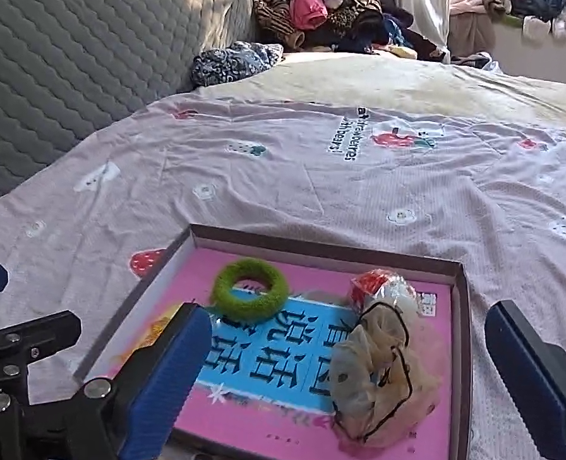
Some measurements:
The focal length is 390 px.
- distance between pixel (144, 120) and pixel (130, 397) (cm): 80.3
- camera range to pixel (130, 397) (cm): 7.8
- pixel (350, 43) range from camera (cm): 162.6
